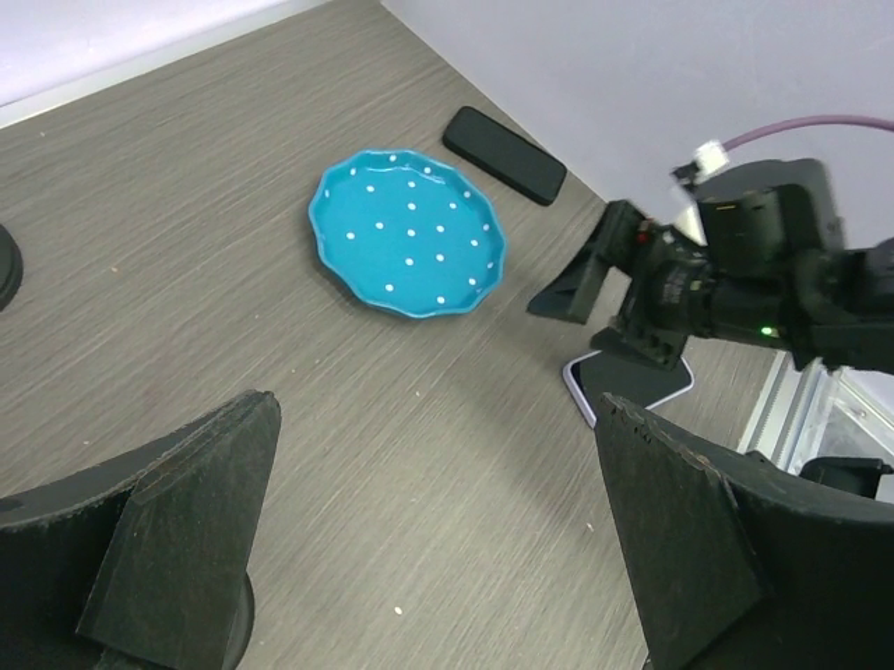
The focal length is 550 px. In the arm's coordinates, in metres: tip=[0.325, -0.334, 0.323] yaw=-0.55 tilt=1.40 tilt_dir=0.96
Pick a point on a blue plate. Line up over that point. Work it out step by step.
Blue plate: at (408, 233)
Going straight down, the gripper lands at: (309, 556)
Offset right in the image ≈ 0.061 m
Offset up in the image ≈ 0.301 m
Image right, in the arm's axes = (cos(yaw), sin(yaw)) = (cos(-0.55), sin(-0.55)) = (0.853, -0.523)
Image up, in the arm's axes = (-sin(yaw), cos(yaw)) = (0.523, 0.853)
Move = offset right · image right + offset up · image up = 0.061 · (0.853, -0.523) + 0.301 · (0.523, 0.853) = (0.209, 0.225) m
New position = tip + move = (0.325, -0.334) + (0.209, 0.225) = (0.534, -0.109) m
Distance to move = √(0.209² + 0.225²) = 0.307 m
Already lined up (within 0.02 m)? 0.307 ≥ 0.02, so no
